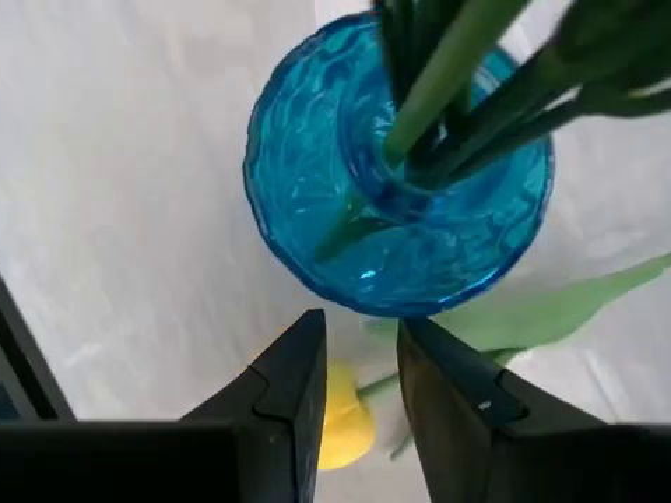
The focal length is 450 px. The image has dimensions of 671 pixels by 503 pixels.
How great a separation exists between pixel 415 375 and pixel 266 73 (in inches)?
5.05

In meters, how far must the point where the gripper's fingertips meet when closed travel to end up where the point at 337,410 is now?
0.055

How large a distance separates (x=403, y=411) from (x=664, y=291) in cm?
11.2

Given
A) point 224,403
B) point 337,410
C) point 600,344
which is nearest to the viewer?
point 224,403

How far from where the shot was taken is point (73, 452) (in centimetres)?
3.3

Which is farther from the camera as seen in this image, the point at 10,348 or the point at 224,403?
the point at 10,348

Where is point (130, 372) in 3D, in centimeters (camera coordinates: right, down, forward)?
(-7.7, 4.5, 16.5)

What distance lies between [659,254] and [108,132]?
8.49 inches

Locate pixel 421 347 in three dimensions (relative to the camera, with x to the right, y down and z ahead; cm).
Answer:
(1.6, 1.8, 8.6)

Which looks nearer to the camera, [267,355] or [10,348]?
[267,355]

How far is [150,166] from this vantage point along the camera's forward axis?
16.6cm

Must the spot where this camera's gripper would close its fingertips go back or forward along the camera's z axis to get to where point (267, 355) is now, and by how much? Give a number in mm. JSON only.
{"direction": "back", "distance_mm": 32}

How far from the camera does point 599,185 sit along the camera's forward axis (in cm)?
17.6

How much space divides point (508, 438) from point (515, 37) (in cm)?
16.4

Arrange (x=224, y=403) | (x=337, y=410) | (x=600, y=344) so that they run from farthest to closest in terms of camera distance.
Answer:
1. (x=600, y=344)
2. (x=337, y=410)
3. (x=224, y=403)

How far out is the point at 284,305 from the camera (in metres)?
0.170

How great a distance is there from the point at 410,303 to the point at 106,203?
125 millimetres

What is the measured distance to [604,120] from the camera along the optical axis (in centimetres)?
17.6

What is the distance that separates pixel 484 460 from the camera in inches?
2.45

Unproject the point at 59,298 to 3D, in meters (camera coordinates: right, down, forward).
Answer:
(-0.103, 0.017, 0.163)

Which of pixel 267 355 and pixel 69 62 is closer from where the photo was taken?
pixel 267 355

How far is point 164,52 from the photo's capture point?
167mm

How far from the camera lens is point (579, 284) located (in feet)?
0.573

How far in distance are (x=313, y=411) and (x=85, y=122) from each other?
14.7cm

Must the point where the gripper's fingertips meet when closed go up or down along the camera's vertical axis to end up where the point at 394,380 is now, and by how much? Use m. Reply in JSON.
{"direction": "down", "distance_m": 0.028}

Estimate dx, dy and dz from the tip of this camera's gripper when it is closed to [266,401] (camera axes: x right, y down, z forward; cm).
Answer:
(-1.7, 0.1, -4.8)

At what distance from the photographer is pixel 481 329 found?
164 mm
